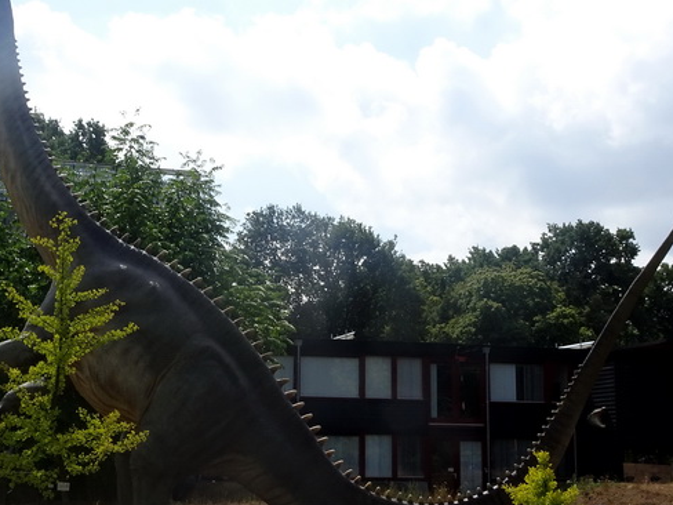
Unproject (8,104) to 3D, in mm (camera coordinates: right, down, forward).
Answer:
(-5025, -2270, 14890)

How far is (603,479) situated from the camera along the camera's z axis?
30.4m

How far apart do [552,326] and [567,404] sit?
4422 cm

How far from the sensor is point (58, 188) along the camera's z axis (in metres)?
14.8

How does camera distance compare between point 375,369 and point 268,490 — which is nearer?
point 268,490

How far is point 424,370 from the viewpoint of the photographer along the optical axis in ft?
105

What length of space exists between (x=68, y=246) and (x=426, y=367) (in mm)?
20431

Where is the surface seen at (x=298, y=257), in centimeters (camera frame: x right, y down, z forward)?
(-247, 33, 6308)

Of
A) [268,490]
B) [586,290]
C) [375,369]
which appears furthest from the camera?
[586,290]

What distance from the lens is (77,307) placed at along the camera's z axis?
47.0 feet

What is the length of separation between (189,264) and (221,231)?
4.68 feet

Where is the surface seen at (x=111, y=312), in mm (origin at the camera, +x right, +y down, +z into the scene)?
(-3066, 817, 13174)

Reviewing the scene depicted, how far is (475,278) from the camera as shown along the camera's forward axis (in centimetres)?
5947

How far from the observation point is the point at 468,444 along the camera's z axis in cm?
3274

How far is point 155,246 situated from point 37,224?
17.1 feet

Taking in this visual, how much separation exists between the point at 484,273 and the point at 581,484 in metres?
33.5

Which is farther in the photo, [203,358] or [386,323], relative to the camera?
[386,323]

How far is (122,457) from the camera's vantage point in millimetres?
14786

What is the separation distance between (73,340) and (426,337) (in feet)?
160

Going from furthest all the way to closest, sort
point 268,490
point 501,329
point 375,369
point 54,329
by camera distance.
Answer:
point 501,329 > point 375,369 > point 268,490 > point 54,329

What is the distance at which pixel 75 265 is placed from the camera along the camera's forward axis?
14.5 m

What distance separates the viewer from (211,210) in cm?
2168
